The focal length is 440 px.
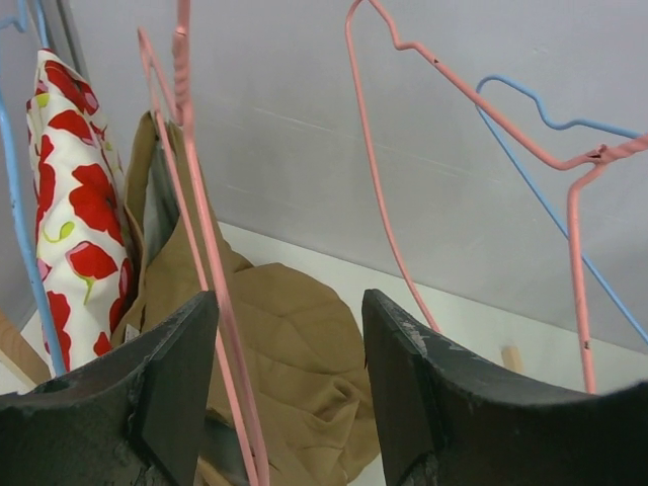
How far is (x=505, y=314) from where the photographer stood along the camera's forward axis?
2.375ft

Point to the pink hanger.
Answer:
[201, 203]

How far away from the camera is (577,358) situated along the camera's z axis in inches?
27.65

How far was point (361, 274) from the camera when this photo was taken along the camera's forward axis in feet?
2.332

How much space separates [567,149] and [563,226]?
12.3 centimetres

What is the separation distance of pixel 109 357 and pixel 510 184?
1.736 ft

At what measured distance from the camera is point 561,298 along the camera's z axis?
67.4cm

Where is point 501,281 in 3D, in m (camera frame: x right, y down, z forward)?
(0.266, 0.059, 0.674)

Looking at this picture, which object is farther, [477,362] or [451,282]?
[451,282]

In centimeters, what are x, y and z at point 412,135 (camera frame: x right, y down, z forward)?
(10.0, -12.4, 50.9)

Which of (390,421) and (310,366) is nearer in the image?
(390,421)

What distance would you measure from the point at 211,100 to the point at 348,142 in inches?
6.95

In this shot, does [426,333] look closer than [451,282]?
Yes

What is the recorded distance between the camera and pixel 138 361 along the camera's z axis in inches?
3.26

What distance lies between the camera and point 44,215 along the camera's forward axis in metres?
0.272

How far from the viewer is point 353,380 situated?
0.594 meters

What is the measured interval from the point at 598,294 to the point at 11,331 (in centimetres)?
72.3

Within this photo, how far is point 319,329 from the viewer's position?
0.630m
